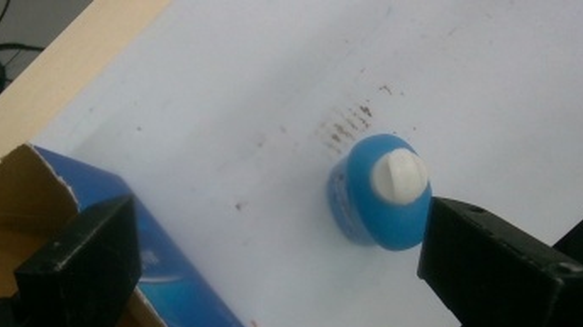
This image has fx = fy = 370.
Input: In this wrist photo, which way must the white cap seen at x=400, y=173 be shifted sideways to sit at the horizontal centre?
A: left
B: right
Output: A: left
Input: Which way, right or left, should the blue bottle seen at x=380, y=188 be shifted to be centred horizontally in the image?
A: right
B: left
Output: B: left
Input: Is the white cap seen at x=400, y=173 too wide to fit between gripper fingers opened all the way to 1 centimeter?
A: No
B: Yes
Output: B: Yes
